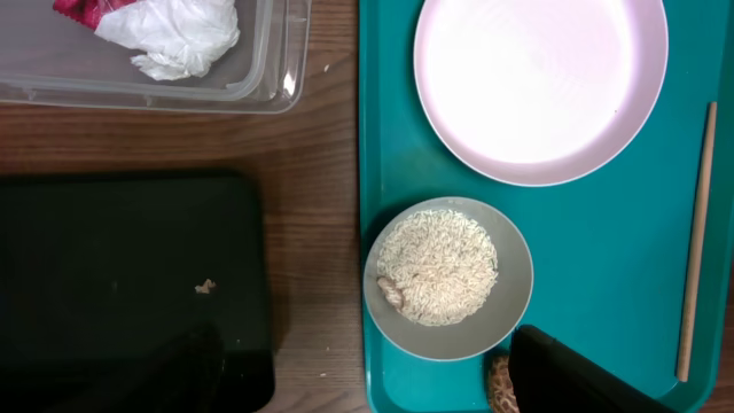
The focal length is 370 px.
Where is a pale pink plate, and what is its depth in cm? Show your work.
Pixel: (541, 69)
Endpoints: (419, 92), (658, 92)
Apparent size = 658 − 419 = 239 px
True size ≈ 17.8 cm
Depth = focal length × true size ÷ apparent size = 370 × 17.8 ÷ 239 = 27.6 cm
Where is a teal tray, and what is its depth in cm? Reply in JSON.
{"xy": [602, 224], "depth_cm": 30.9}
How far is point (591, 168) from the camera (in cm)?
28.3
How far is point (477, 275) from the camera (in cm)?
29.5
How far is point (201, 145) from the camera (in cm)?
28.7
